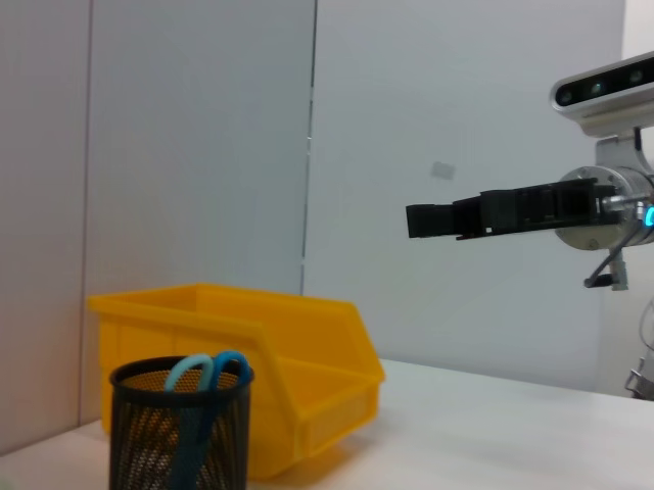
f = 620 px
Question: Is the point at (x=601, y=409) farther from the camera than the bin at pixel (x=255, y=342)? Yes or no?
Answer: Yes.

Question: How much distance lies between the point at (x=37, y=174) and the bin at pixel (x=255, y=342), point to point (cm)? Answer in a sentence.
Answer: The point at (x=37, y=174) and the bin at pixel (x=255, y=342) sit about 23.3 cm from each other.

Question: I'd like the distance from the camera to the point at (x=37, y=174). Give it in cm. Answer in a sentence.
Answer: The point at (x=37, y=174) has a depth from the camera of 50.8 cm.

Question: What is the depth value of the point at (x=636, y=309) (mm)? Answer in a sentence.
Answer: The point at (x=636, y=309) has a depth from the camera of 2197 mm.

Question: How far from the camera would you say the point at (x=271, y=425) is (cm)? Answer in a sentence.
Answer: Looking through the camera, the point at (x=271, y=425) is about 44.1 cm away.

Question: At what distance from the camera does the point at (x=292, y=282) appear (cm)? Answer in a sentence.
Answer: The camera sees the point at (x=292, y=282) at a depth of 89.5 cm.

